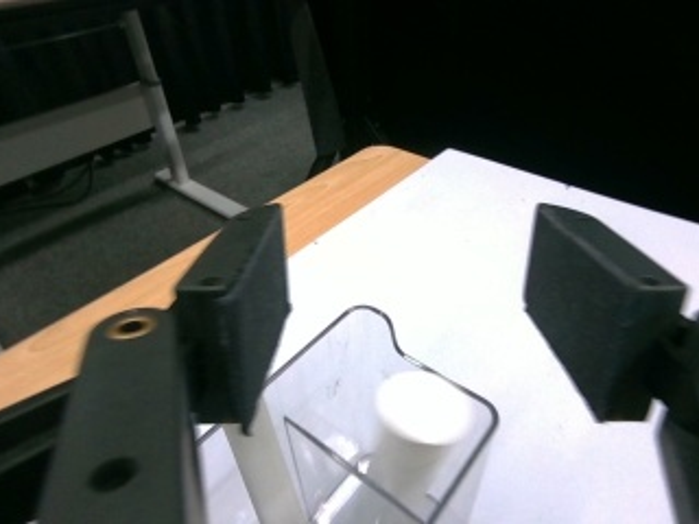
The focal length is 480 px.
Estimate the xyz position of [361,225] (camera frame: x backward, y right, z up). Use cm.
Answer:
(-39.2, 1.0, 3.0)

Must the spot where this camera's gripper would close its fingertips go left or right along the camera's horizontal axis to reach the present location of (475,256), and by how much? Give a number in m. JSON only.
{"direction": "right", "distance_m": 0.079}

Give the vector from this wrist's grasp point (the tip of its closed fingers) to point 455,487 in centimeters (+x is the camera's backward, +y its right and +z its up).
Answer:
(-2.3, 1.4, -6.3)

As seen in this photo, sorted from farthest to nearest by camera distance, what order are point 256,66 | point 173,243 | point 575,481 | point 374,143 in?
point 256,66
point 173,243
point 374,143
point 575,481

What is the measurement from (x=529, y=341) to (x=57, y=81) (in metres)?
1.976

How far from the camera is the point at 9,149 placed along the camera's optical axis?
1.362 metres

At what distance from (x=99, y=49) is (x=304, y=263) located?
1.864 metres

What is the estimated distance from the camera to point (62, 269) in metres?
1.474

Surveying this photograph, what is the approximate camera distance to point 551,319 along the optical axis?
10.1 cm

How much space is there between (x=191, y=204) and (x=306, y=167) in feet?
1.521

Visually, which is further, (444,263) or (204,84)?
(204,84)

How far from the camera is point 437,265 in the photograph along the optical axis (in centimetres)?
34.8

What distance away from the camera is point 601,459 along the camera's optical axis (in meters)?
0.226

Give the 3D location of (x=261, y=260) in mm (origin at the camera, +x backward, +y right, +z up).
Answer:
(-88, -16, 0)

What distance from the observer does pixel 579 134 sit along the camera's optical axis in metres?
0.778

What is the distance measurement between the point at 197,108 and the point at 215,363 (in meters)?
2.407

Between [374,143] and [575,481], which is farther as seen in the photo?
[374,143]

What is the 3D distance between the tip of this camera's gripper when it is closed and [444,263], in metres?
0.244

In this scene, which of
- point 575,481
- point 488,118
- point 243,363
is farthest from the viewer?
point 488,118

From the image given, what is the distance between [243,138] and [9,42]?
85.6 centimetres

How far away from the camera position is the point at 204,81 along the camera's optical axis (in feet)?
7.312

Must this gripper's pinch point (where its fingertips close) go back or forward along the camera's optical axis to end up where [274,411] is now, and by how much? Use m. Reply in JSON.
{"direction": "forward", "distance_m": 0.046}

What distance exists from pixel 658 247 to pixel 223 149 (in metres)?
1.962

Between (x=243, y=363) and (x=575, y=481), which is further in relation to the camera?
(x=575, y=481)

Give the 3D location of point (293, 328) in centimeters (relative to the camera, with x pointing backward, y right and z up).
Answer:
(-31.2, -3.6, -4.3)

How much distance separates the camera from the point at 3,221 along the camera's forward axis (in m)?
1.720

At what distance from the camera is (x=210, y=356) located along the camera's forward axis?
7.5 cm
